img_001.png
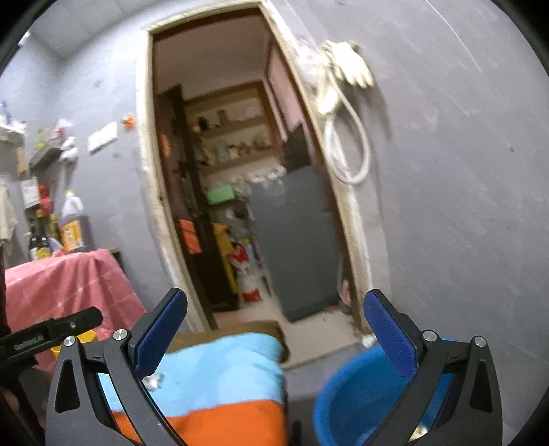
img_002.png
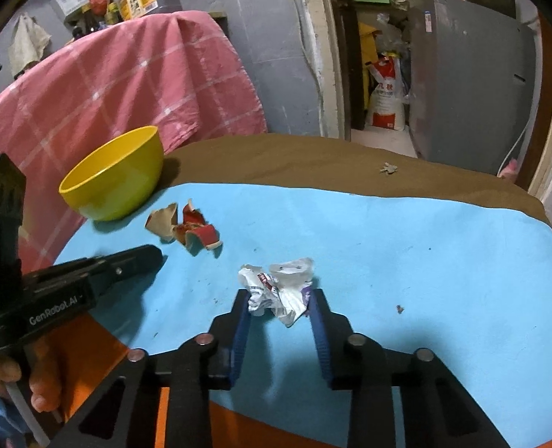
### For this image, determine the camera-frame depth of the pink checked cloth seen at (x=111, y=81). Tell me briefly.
Approximately 23.0 centimetres.

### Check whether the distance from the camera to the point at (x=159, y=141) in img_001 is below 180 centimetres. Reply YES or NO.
YES.

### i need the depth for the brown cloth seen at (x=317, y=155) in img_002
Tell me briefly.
19.1 centimetres, roughly.

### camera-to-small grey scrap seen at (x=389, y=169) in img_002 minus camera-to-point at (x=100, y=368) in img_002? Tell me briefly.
6.2 centimetres farther.

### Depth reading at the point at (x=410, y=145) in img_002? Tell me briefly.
Close to 110.0 centimetres.

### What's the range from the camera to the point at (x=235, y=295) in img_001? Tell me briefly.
Estimated at 166.2 centimetres.

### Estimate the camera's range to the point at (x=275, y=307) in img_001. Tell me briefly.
The point at (x=275, y=307) in img_001 sits about 147.9 centimetres away.

